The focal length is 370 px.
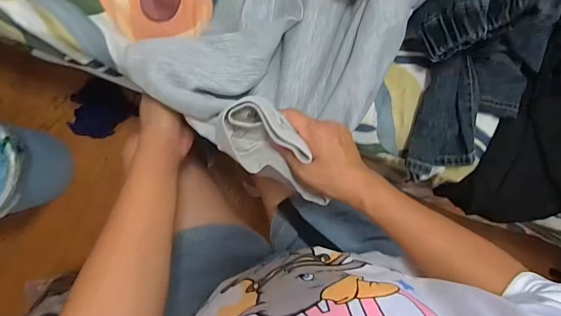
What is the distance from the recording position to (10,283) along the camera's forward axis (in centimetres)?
105.4

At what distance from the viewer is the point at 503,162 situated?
0.554m

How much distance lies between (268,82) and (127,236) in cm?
23.7

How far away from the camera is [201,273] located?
54.3cm

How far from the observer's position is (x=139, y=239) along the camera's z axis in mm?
401

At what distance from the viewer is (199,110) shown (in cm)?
40.4

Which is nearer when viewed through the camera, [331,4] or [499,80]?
[331,4]

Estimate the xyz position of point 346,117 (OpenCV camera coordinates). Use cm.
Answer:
(8.3, -5.1, 44.2)

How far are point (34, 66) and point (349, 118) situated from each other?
3.090ft

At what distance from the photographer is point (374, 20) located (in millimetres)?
437

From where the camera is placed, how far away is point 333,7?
1.528ft

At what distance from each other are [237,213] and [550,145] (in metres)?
0.515

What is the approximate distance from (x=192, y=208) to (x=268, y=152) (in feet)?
0.720

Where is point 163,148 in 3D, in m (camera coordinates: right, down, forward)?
(-0.133, -0.012, 0.447)

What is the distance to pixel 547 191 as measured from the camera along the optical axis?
1.805 feet

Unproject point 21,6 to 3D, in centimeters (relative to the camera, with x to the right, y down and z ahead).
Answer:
(-35.8, -21.3, 55.3)

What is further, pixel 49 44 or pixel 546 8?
pixel 49 44

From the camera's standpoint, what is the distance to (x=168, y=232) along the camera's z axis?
16.70 inches

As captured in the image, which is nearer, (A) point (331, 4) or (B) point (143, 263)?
(B) point (143, 263)

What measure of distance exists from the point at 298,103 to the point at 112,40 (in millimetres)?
300

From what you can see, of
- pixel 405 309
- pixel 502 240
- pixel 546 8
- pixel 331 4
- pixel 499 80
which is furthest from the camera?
pixel 502 240

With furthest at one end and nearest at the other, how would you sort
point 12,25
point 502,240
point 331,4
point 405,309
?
point 502,240 → point 12,25 → point 331,4 → point 405,309

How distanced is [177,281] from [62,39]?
387 mm
